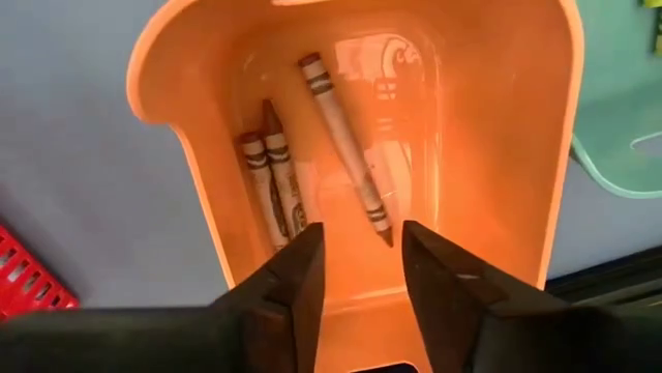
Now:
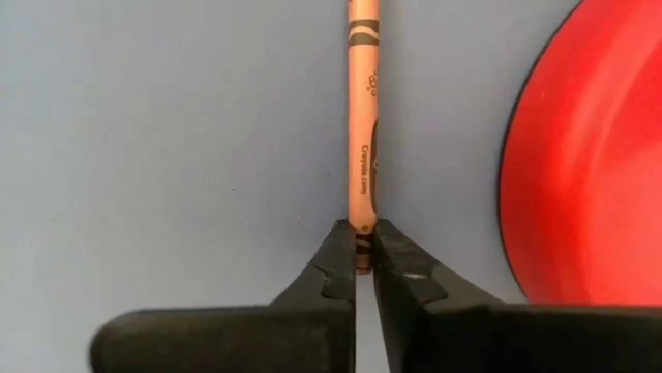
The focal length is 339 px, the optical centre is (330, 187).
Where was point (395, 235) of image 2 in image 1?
on the gripper
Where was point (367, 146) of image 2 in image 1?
moved
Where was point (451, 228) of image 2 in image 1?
out of view
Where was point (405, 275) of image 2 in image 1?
on the gripper
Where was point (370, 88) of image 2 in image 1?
moved
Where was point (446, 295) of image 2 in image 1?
on the gripper
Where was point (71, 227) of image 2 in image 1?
out of view
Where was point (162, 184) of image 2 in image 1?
out of view
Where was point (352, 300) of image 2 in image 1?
on the gripper
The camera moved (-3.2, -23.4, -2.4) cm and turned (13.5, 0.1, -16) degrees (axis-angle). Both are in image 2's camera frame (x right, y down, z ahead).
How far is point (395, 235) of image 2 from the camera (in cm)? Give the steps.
Match in image 1: it moves with the camera, so can't triangulate
Depth ≈ 9.2 cm
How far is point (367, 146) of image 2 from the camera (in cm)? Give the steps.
Match in image 1: it moved, so can't triangulate
Depth ≈ 9.6 cm
